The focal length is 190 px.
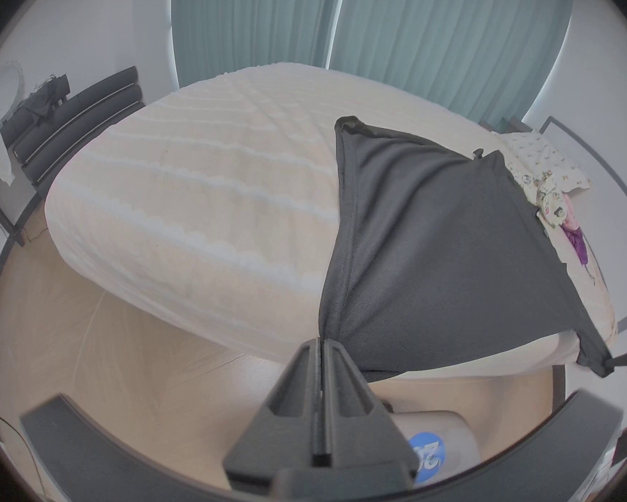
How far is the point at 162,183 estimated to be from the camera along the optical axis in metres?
0.19

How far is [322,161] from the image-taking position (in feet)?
0.81

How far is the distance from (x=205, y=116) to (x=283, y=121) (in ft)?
0.58

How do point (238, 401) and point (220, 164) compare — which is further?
point (238, 401)

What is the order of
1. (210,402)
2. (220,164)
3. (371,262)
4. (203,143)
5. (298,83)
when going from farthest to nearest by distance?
(298,83), (210,402), (203,143), (220,164), (371,262)

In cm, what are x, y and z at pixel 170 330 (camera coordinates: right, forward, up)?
(-44.4, 47.2, -24.5)

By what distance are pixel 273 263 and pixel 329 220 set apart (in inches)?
2.81

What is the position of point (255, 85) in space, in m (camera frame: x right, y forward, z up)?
(-0.189, 0.456, 0.519)

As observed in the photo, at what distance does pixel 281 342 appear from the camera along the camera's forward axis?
175mm

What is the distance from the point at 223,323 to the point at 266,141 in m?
0.26

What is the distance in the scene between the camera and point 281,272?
15.5 cm

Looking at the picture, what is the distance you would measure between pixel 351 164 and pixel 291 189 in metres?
0.08

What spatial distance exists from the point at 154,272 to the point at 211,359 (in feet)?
1.41

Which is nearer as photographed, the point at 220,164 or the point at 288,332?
the point at 288,332

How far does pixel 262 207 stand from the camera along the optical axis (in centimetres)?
18.6

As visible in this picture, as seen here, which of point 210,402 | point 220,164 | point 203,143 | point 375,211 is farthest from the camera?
point 210,402

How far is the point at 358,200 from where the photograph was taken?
7.16 inches

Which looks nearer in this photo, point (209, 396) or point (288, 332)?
point (288, 332)

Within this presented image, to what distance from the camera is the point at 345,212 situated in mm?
178

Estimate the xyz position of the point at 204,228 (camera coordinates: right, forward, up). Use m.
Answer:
(-0.105, 0.165, 0.021)

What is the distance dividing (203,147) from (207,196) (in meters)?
0.12

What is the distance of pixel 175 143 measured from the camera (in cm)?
23.8

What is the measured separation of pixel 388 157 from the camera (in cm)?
21.5
